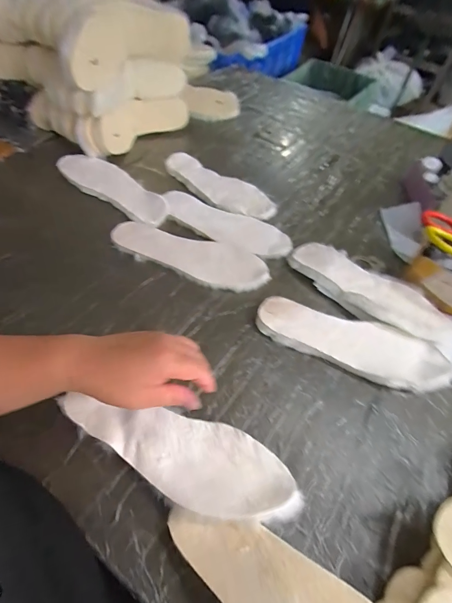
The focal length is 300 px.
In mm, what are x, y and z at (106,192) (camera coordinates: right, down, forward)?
(-238, -218, 606)

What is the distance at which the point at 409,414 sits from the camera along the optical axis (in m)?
0.413

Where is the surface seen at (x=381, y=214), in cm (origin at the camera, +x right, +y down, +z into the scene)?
(33.6, -18.8, 65.8)

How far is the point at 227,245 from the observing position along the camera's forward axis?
560mm

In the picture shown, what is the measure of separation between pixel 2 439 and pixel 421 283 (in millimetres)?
616

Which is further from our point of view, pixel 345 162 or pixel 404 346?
pixel 345 162

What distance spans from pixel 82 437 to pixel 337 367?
13.62 inches

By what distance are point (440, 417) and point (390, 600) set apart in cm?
23.2

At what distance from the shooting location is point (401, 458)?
376 mm

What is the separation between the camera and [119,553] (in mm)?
299

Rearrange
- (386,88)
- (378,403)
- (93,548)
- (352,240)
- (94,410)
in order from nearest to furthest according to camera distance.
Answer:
(93,548), (94,410), (378,403), (352,240), (386,88)

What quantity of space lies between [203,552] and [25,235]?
0.553m

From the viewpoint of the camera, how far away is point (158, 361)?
275mm

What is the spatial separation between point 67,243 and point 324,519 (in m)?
0.545

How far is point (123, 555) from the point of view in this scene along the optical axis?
11.76 inches

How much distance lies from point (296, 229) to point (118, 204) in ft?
1.167

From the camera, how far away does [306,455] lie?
1.216ft

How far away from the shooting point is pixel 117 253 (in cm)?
52.5

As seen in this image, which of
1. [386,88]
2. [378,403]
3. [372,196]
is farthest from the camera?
[386,88]

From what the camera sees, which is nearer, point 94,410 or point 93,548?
point 93,548

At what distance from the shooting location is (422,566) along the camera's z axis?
0.300 meters

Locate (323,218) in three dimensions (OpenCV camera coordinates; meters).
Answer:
(0.208, -0.177, 0.648)

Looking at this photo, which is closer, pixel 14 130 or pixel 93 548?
pixel 93 548
